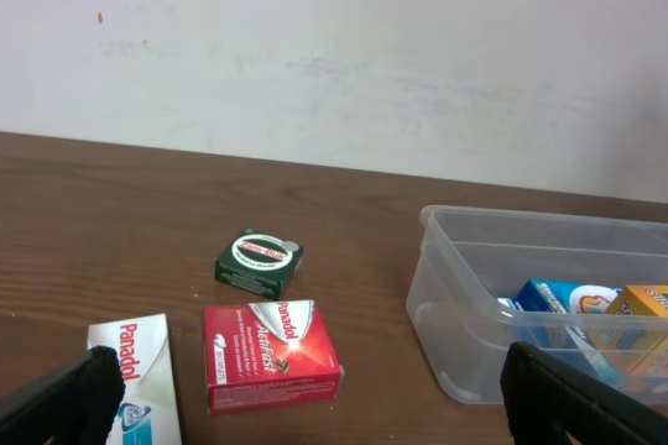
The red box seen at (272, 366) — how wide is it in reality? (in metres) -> 0.085 metres.
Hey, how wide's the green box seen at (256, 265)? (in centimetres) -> 6.6 centimetres.
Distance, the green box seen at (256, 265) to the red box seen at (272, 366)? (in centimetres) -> 11.3 centimetres.
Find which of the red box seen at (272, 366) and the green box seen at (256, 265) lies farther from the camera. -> The green box.
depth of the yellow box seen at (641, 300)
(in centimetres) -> 28.9 centimetres.
